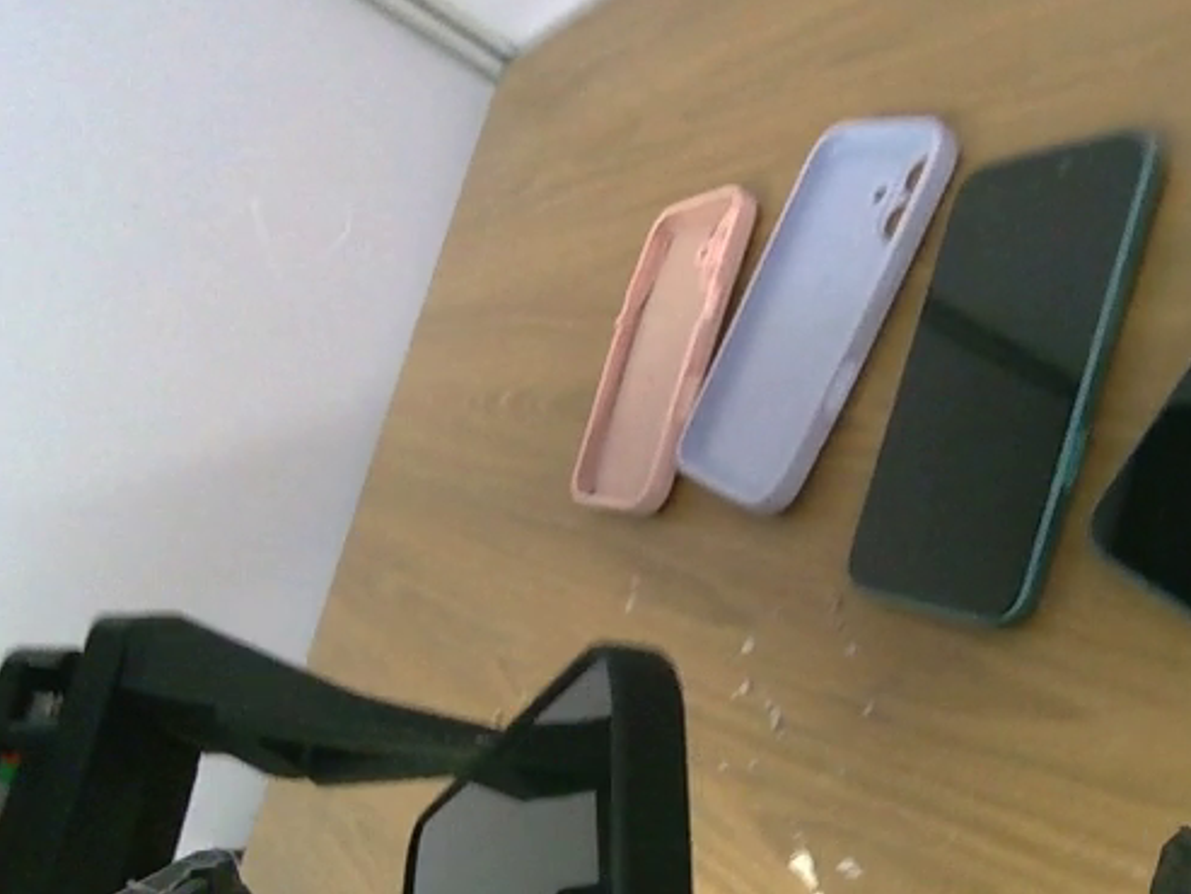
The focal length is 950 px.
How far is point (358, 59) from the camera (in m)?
0.76
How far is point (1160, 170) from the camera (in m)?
0.26
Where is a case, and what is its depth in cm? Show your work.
Position in the image: (873, 182)
Edges: (724, 497), (903, 116)
Span in the image = √((903 − 724)² + (497 − 116)²) = 421 px
Actual span ≈ 15.4 cm
Distance = focal length × actual span ÷ span in the image = 950 × 15.4 ÷ 421 = 34.8 cm
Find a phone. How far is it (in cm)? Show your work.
Position in the image: (1044, 237)
Edges: (934, 609), (1072, 146)
Span in the image = √((1072 − 934)² + (609 − 146)²) = 483 px
Actual span ≈ 14.5 cm
Distance = focal length × actual span ÷ span in the image = 950 × 14.5 ÷ 483 = 28.5 cm
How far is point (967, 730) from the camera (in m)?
0.27
